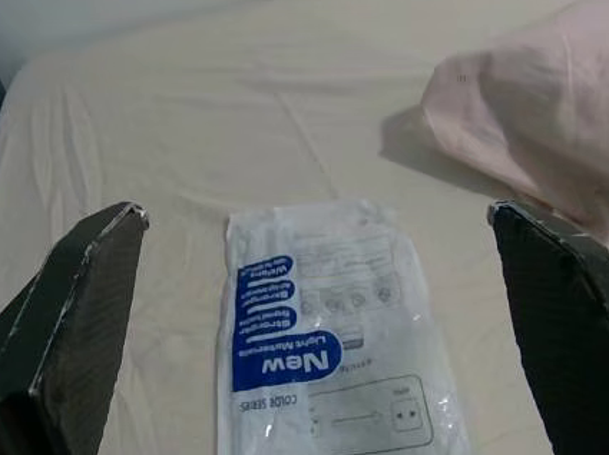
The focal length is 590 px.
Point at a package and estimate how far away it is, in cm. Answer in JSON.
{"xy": [338, 408], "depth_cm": 44.0}
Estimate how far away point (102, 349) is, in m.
0.086
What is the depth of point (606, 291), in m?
0.077
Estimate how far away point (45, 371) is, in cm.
6.8
